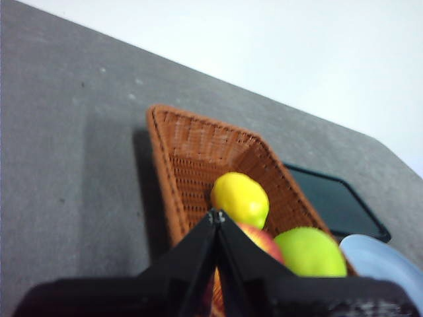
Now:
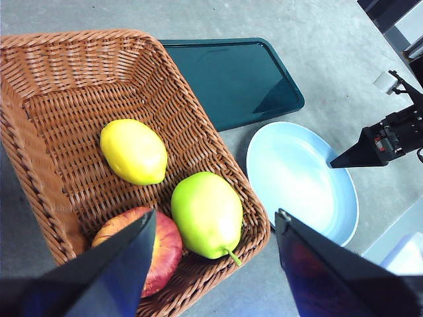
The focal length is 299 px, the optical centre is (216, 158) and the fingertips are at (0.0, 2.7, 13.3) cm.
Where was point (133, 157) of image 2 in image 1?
[243, 196]
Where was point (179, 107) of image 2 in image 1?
[278, 186]
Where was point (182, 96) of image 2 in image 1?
[281, 177]
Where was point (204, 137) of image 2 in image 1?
[301, 209]
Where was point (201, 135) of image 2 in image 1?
[298, 207]
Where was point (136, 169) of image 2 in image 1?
[243, 207]
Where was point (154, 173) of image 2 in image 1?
[257, 216]
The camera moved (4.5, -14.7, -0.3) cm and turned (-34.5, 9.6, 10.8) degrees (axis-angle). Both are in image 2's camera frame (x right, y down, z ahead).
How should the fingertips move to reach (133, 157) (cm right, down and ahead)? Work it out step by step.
Same point in image 1: (243, 196)
Lens distortion: small
Without the rotation = (243, 196) rotated by (34.5, -9.6, -10.8) degrees = (180, 3)
Disparity in y = 3 - 157 = -154 px
Pixels from centre = 3 - 158 = -155 px
Depth = (focal length * move down - pixels from centre * move ahead) / disparity = (299 * (-14.7) - (-155) * (-0.3)) / (-154) = (-4395.3 - 46.5) / (-154) = -4441.8 / (-154) = 28.8 cm
Right of the camera = (x - centre x) * depth / focal length = (133 - 216) * 28.8 / 299 = -8.0 cm
Down from the camera = (y - centre y) * depth / focal length = (157 - 158) * 28.8 / 299 = -0.1 cm
Offset = (right, down, depth) - fingertips = (-8.0, -0.1, 28.8) - (0.0, 2.7, 13.3) = (-8.0, -2.8, 15.5) cm
Would the fingertips close on that exact spot? no
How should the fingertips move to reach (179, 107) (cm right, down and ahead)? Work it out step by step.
Same point in image 1: (278, 186)
Lens distortion: small
Without the rotation = (278, 186) rotated by (34.5, -9.6, -10.8) degrees = (217, -16)
Disparity in y = -16 - 107 = -123 px
Pixels from centre = -16 - 158 = -174 px
Depth = (focal length * move down - pixels from centre * move ahead) / disparity = (299 * (-14.7) - (-174) * (-0.3)) / (-123) = (-4395.3 - 52.2) / (-123) = -4447.5 / (-123) = 36.2 cm
Right of the camera = (x - centre x) * depth / focal length = (179 - 216) * 36.2 / 299 = -4.5 cm
Down from the camera = (y - centre y) * depth / focal length = (107 - 158) * 36.2 / 299 = -6.2 cm
Offset = (right, down, depth) - fingertips = (-4.5, -6.2, 36.2) - (0.0, 2.7, 13.3) = (-4.5, -8.9, 22.9) cm
Would the fingertips close on that exact spot? no
